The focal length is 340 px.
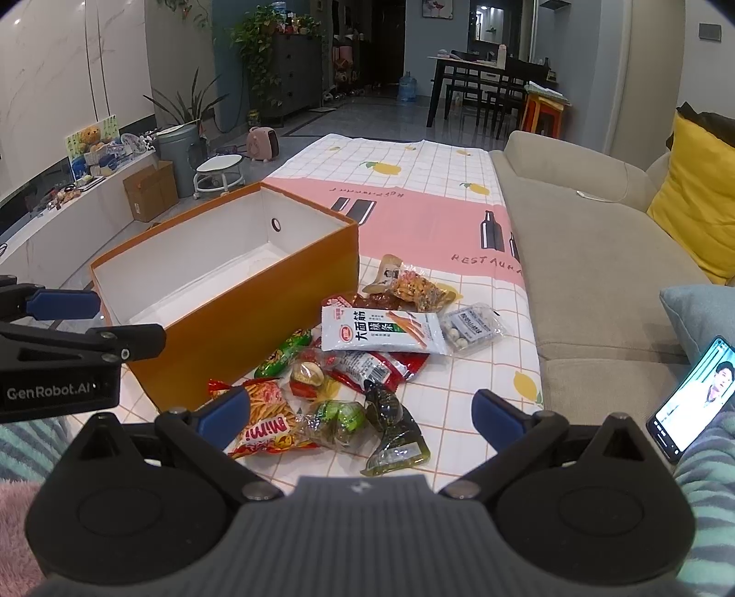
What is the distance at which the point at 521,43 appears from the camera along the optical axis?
331.8 cm

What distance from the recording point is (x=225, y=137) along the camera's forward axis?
101.90 inches

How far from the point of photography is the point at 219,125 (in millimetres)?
2498

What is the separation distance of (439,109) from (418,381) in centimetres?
422.4

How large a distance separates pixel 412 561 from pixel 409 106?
4.733m

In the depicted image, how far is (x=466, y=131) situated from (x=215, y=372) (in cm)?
354.0

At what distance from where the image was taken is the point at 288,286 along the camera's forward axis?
366 millimetres

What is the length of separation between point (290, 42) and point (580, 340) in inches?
141.13

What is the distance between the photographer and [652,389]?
351 mm

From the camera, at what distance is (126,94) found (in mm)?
1420

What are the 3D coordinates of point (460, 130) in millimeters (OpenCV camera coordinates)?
(1014, -1854, 3103)

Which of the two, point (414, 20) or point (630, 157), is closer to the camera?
point (630, 157)

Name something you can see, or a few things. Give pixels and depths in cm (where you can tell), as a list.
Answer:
- candy pouch (473, 329): 41.5 cm
- dark green packet (394, 432): 30.9 cm
- white spicy-strip packet (381, 332): 38.1 cm
- red Mimi stick bag (269, 420): 29.4 cm
- lit phone (693, 399)

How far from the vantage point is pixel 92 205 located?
4.123 feet

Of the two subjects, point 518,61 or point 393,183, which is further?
point 518,61

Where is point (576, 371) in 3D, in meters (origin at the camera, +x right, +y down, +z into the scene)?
(0.292, 0.084, 0.399)

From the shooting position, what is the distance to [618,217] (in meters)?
0.742

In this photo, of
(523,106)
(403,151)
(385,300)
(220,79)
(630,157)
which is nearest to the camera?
(385,300)
